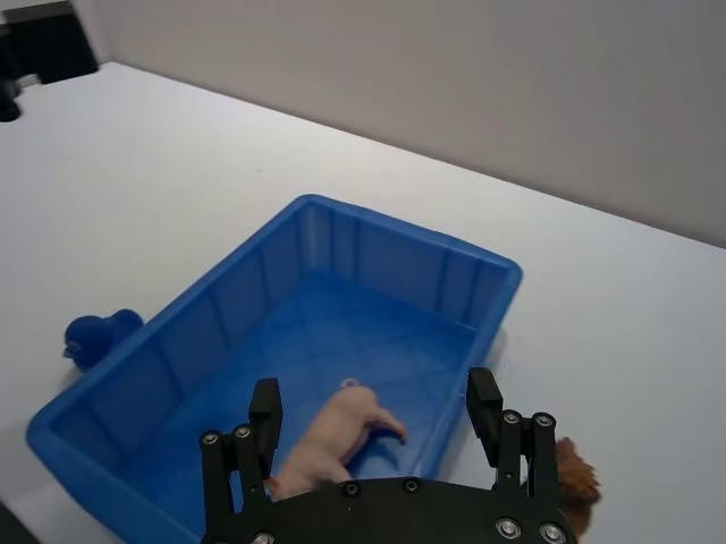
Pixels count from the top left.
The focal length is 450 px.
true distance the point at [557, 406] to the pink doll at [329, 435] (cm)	16.2
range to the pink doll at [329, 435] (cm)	24.9
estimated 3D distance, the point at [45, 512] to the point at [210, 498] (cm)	19.4
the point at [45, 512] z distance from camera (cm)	25.0
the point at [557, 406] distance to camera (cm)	30.4
